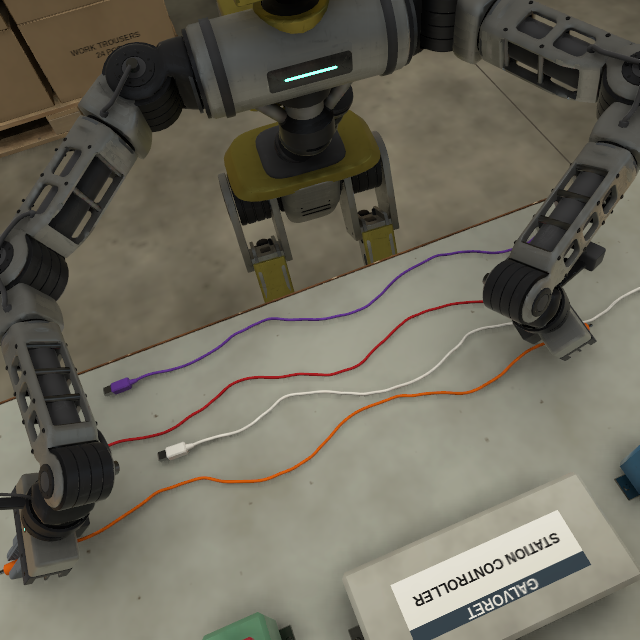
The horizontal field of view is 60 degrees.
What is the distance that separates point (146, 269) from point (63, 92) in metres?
0.96

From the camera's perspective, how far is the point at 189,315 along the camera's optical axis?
1.95m

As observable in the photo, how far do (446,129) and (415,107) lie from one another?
193mm

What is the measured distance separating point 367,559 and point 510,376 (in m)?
0.32

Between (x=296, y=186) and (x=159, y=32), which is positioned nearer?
(x=296, y=186)

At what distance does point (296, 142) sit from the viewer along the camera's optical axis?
89.5cm

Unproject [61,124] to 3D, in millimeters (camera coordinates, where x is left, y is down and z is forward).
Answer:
(1145, -866, 2474)

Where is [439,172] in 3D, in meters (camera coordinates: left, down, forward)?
(-0.470, -0.580, 2.197)

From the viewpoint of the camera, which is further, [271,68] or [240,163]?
[240,163]

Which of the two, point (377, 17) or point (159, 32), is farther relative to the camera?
point (159, 32)

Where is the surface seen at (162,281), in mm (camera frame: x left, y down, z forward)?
(574, -140, 2036)

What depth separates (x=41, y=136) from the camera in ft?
8.24

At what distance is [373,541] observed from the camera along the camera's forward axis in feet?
2.29

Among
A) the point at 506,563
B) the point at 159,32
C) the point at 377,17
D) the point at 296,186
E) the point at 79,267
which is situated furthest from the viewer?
the point at 159,32

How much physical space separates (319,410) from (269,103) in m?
0.44

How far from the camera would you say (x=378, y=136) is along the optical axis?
1124mm

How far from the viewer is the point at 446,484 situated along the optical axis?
0.73 m

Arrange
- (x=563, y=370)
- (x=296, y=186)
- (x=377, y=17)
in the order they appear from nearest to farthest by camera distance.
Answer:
1. (x=377, y=17)
2. (x=563, y=370)
3. (x=296, y=186)

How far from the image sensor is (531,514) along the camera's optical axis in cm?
60.9

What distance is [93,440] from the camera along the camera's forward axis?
1.994 ft

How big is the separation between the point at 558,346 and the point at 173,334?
1459mm

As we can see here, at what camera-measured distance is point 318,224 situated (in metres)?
2.11

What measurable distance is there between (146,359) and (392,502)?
43.0cm
